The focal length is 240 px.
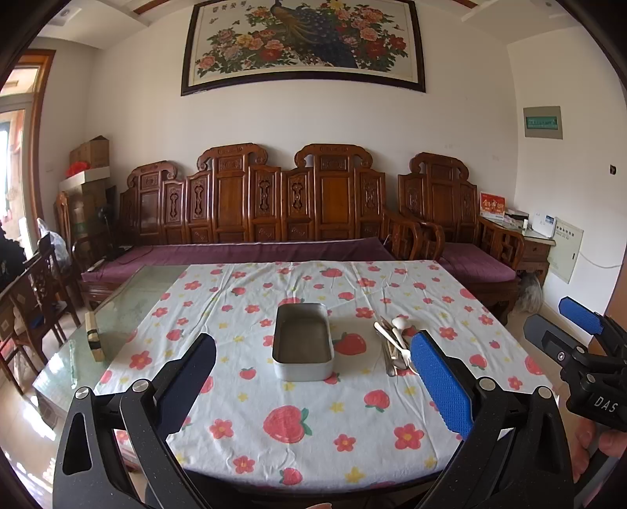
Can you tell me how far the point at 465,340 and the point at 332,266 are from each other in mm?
562

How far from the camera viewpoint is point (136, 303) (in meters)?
0.656

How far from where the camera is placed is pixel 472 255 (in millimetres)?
1277

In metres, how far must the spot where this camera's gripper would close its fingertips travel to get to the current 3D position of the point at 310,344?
0.433

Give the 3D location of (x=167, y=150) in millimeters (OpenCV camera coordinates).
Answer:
(-1094, -874, 1419)

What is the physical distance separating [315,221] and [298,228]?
12.2 cm

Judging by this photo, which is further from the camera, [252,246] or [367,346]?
[252,246]

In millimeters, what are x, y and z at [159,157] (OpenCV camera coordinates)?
(-1172, -837, 1432)

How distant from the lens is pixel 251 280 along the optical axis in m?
0.821

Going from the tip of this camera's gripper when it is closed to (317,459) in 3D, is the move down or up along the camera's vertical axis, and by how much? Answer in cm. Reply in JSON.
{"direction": "down", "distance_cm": 26.2}

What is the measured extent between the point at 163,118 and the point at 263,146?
87.7 cm

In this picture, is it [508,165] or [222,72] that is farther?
[508,165]

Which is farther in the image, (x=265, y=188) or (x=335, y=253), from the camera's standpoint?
(x=265, y=188)

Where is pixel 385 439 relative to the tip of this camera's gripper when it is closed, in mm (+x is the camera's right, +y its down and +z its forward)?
(119, 250, 178)

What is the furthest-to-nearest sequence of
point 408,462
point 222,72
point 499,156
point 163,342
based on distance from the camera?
point 499,156 > point 222,72 > point 163,342 > point 408,462

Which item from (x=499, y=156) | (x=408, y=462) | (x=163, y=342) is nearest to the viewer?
(x=408, y=462)

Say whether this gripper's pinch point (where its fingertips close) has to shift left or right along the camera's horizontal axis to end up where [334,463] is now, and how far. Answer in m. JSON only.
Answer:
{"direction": "right", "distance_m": 0.033}

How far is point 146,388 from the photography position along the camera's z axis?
6.0 cm

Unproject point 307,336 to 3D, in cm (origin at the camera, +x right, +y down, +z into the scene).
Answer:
(-1.2, 16.8, 56.5)

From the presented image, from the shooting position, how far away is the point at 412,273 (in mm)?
871

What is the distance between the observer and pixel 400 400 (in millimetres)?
381

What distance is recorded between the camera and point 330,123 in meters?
1.410

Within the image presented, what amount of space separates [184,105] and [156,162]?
478 millimetres

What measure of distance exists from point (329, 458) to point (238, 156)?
164.2cm

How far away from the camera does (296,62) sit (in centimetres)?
120.2

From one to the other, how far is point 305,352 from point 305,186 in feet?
4.020

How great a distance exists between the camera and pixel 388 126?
55.49 inches
